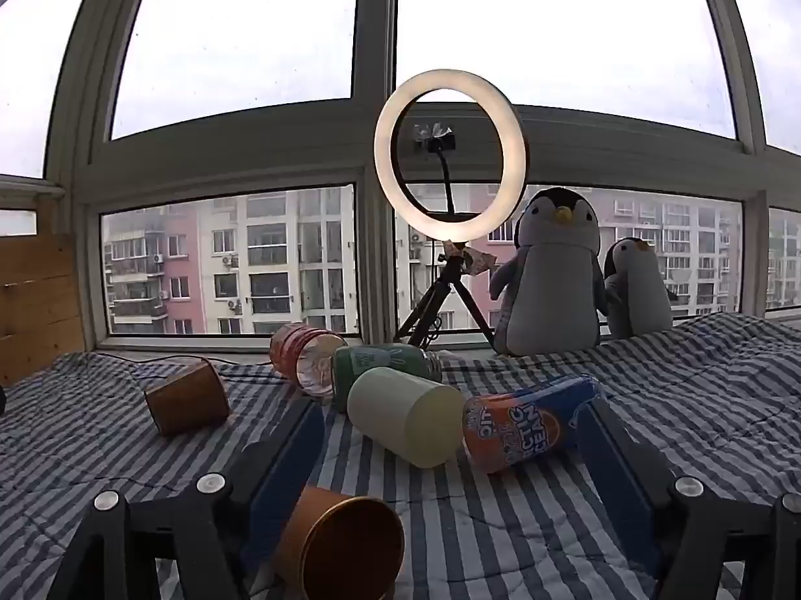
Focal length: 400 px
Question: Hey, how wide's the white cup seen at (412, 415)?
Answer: Roughly 0.068 meters.

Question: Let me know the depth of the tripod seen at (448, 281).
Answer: Depth: 0.629 meters.

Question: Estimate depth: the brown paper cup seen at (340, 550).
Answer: It's about 0.194 meters away.

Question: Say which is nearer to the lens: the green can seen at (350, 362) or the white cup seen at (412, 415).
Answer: The white cup is closer to the camera.

